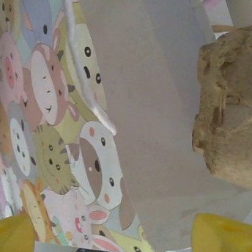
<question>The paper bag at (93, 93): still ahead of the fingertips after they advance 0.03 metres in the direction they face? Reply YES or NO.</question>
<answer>YES</answer>
